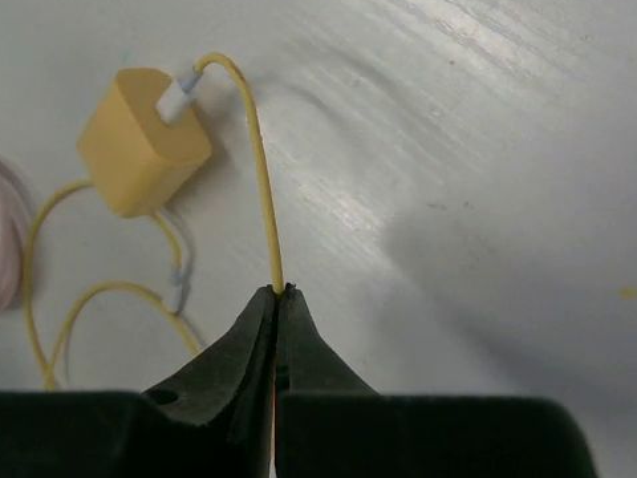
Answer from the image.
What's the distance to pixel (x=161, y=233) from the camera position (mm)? 228 mm.
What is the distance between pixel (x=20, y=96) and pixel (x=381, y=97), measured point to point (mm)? 186 mm.
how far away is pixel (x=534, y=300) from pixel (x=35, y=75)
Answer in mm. 238 mm.
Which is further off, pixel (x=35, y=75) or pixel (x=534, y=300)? Pixel (x=35, y=75).
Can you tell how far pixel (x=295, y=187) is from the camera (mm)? 194 mm.
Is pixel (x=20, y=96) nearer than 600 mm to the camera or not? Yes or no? Yes.
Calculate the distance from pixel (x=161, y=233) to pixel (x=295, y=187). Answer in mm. 71 mm.
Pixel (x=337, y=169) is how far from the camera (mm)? 185 mm.
